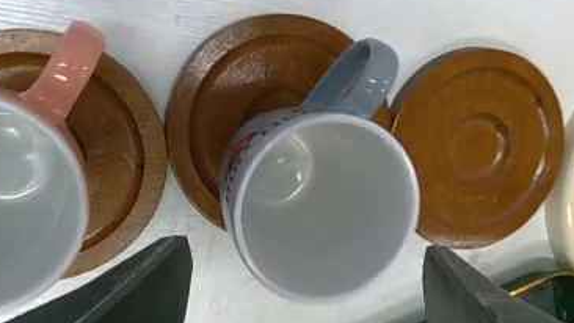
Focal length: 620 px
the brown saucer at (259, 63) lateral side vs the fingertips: left
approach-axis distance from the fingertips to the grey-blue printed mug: 10.0 centimeters
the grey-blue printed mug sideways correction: right by 0.1 centimeters
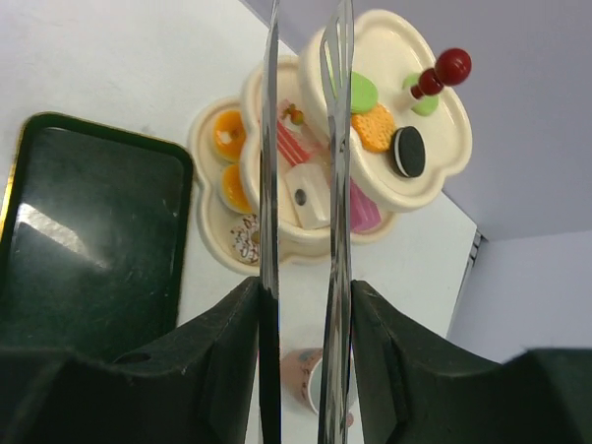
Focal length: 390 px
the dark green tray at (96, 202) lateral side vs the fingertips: left
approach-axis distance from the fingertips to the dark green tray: 23.0 centimeters
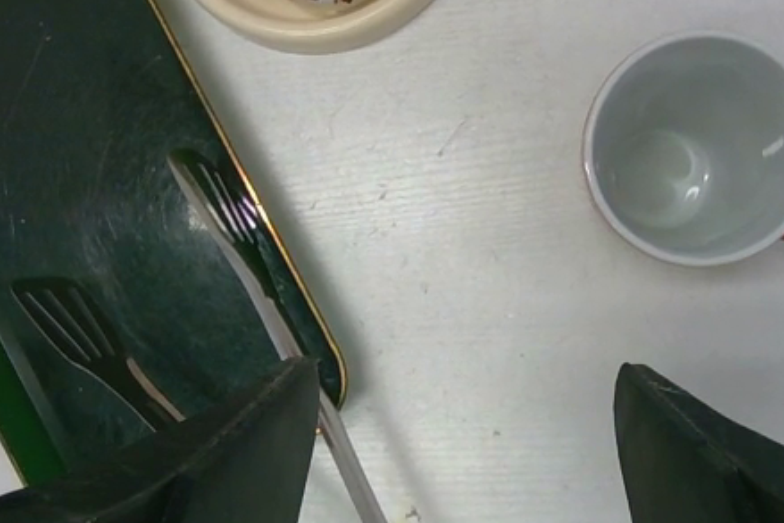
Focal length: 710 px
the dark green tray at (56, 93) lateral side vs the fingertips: left
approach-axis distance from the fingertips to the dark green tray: 23.3 centimeters
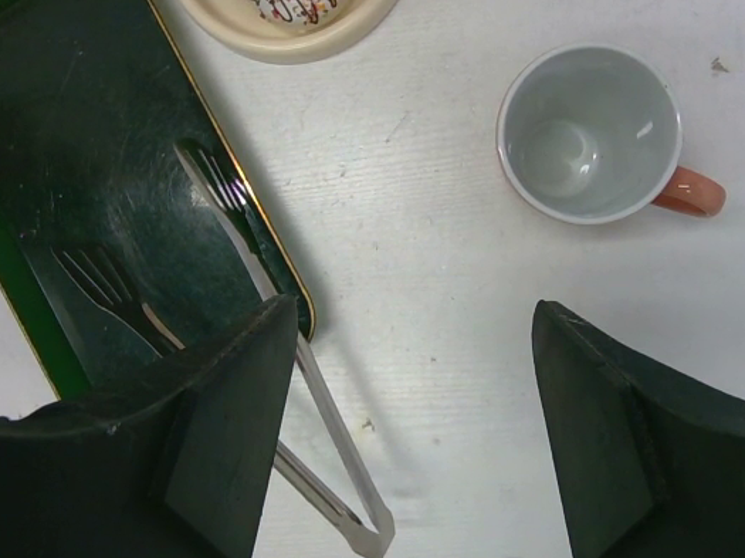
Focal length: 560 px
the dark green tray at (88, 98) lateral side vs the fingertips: left
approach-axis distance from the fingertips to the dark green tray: 23.2 centimeters
